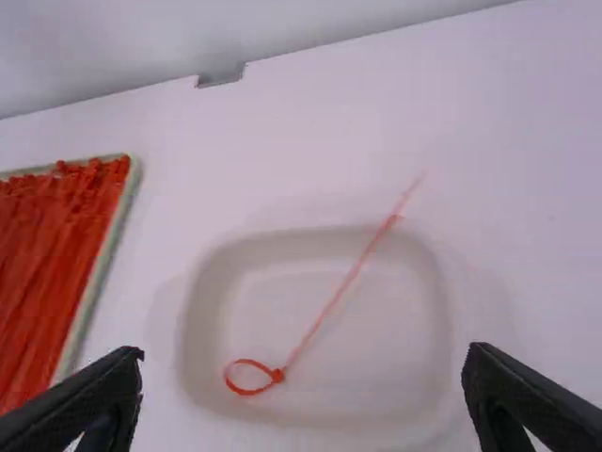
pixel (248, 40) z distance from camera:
46.1 centimetres
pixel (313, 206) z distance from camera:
32.7 centimetres
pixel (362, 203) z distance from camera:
31.4 centimetres
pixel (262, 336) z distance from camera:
27.9 centimetres
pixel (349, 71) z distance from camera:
40.2 centimetres
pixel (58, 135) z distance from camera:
50.8 centimetres
